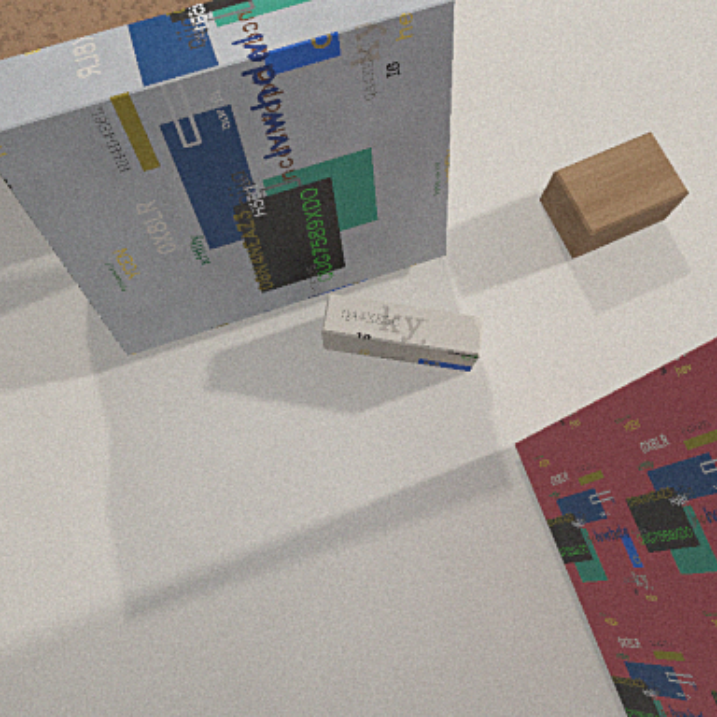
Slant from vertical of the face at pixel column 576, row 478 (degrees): 12°
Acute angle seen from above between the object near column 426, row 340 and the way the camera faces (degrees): 82°
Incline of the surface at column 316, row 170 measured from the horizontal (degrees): 74°
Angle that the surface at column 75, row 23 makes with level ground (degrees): 0°
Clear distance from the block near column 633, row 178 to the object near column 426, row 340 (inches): 2.0 inches
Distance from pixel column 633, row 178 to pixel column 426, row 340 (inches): 4.0 inches
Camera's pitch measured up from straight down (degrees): 15°
